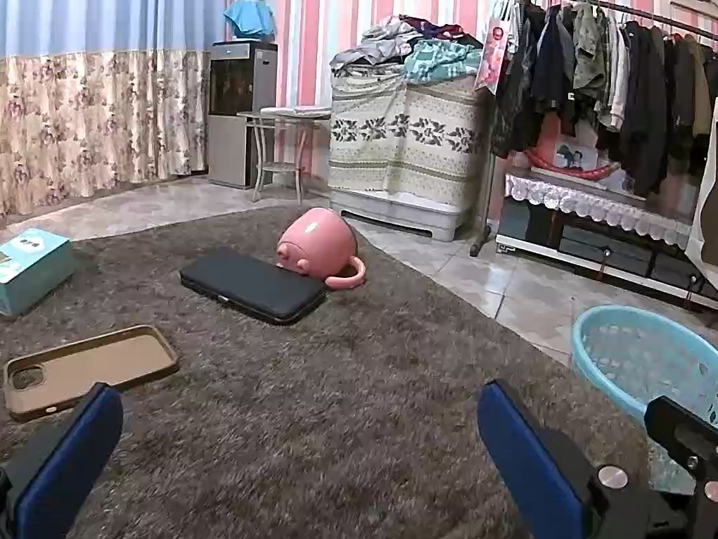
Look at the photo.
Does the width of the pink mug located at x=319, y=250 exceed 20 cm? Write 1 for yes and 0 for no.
0
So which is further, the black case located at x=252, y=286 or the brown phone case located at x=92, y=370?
The more distant is the black case.
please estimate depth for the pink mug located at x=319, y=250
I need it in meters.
Estimated at 0.47 m.
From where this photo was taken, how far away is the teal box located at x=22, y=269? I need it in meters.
0.39 m, roughly.
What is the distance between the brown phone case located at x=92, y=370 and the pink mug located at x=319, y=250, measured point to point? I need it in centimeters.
About 27 cm.
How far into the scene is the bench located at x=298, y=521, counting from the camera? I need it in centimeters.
Estimated at 22 cm.
